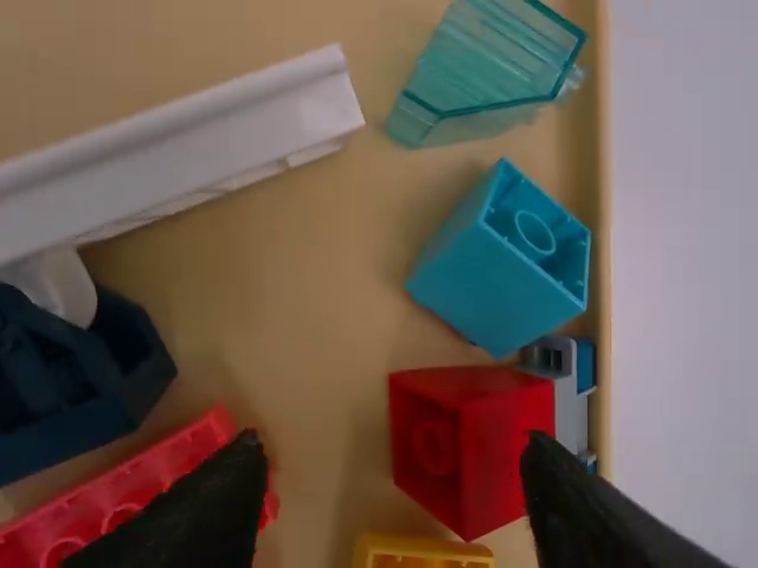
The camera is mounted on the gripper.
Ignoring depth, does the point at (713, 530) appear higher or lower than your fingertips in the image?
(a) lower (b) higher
a
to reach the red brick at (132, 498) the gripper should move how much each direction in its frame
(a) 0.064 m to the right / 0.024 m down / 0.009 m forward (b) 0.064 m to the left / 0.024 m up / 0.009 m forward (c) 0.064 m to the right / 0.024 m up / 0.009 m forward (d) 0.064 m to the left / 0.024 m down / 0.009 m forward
d
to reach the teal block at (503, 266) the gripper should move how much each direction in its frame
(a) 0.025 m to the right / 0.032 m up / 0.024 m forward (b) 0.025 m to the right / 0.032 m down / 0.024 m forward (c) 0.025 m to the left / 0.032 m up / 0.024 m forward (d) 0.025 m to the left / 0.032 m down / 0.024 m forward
a
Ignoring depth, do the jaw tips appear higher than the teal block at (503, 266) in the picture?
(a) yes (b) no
b
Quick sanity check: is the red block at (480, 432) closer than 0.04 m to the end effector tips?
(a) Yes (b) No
a
